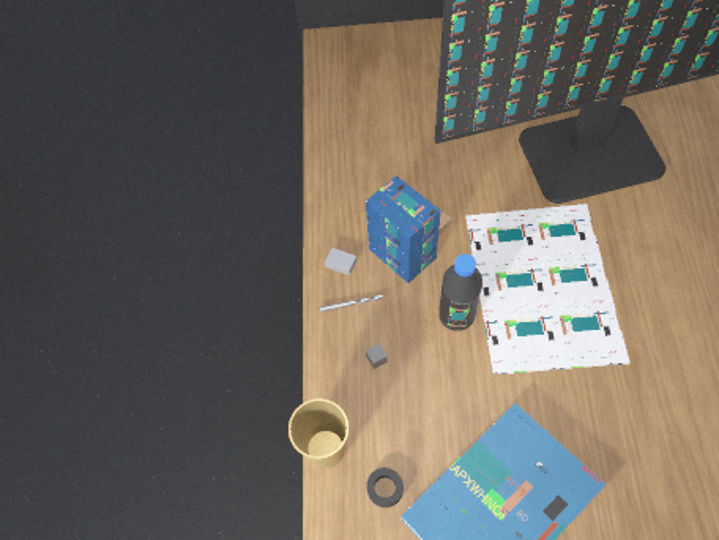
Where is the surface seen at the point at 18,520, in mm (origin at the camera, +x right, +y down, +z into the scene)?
(-906, 664, 1850)

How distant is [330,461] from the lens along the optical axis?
3.387 ft

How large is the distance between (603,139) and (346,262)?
512 mm

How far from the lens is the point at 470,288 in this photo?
1.068 m

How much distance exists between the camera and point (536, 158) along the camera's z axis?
132.6 centimetres

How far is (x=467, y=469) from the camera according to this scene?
1.054 metres

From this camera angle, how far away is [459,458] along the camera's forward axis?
1063 millimetres

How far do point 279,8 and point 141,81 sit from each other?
59.0cm

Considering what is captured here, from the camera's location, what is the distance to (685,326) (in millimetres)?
1171

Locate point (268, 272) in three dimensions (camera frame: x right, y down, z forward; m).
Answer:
(-0.275, 0.007, 2.168)

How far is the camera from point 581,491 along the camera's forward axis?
1.033 m

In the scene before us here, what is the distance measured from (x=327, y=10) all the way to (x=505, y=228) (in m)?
0.601

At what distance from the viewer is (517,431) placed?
1077 millimetres

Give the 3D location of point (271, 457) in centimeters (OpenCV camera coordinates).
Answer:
(-23.4, 49.8, 190.3)

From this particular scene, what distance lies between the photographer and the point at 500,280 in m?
1.224
